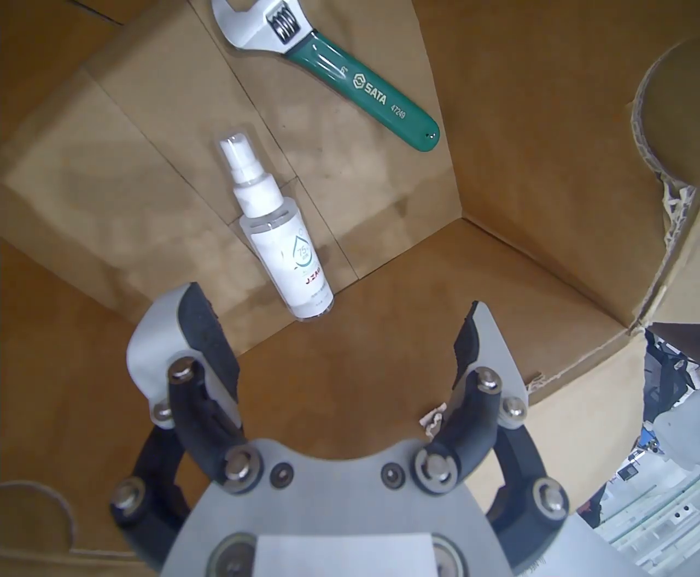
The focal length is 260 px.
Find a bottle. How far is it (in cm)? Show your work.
Position in the image: (270, 221)
Opposite edges: (229, 137), (319, 316)
Apparent size = √((319 - 229)² + (316 - 137)²) = 200 px
Physical size ≈ 13.7 cm
Depth = focal length · physical size / apparent size = 260 · 13.7 / 200 = 17.8 cm
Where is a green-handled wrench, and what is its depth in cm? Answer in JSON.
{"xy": [278, 27], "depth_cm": 12.7}
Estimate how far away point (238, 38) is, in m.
0.125
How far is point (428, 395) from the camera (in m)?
0.156
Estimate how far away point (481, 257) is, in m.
0.202
